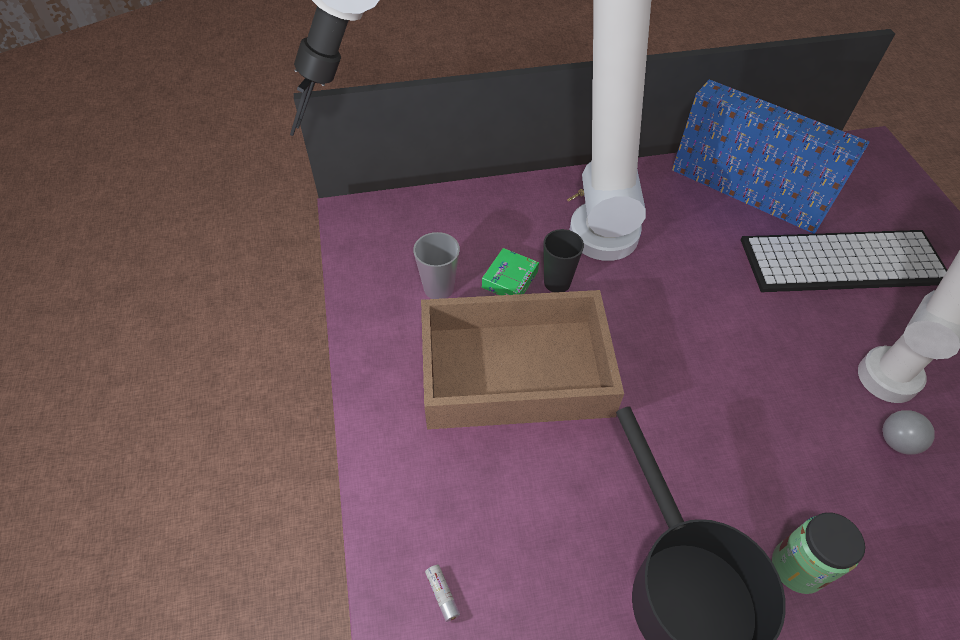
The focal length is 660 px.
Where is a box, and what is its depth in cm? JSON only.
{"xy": [510, 274], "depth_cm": 119.4}
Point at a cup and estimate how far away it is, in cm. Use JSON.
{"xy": [437, 254], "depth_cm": 118.2}
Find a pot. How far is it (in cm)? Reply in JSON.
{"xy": [701, 572], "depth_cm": 91.5}
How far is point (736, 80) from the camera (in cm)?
146.4
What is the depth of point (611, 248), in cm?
122.6
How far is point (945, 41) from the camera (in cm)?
295.8
